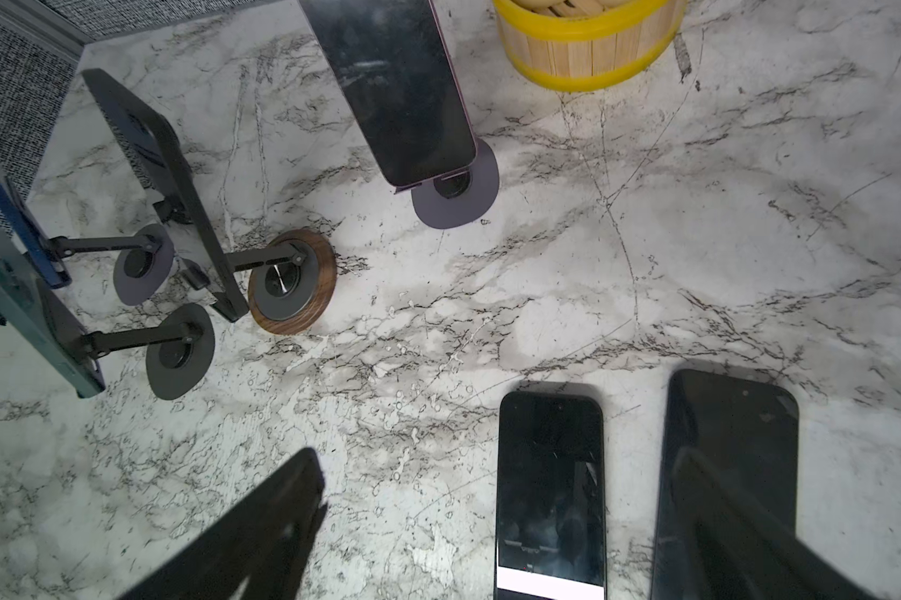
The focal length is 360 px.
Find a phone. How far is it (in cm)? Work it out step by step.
Position in the image: (551, 536)
Opposite edges: (497, 495), (603, 495)
Span in the image = 603 - 497 = 106 px
Actual span ~ 7.2 cm
Depth = focal length * actual span / span in the image = 360 * 7.2 / 106 = 24.5 cm
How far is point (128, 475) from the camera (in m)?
0.342
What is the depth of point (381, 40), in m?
0.214
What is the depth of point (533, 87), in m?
0.332
